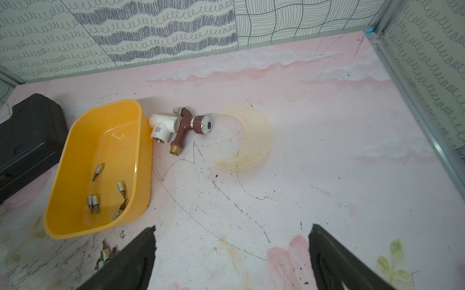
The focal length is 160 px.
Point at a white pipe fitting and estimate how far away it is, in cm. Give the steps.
Location: (165, 124)
Edges: (150, 127), (177, 131)
Apparent size = sqrt((177 - 150)^2 + (131 - 127)^2) = 27 px
Actual size: about 6.0 cm
Distance from the camera = focal length * actual size / apparent size = 160 * 6.0 / 27 = 35.6 cm
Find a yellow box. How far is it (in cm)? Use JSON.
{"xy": [109, 136], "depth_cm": 40.2}
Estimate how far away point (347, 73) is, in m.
0.381
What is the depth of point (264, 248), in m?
0.263
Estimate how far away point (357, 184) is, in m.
0.281
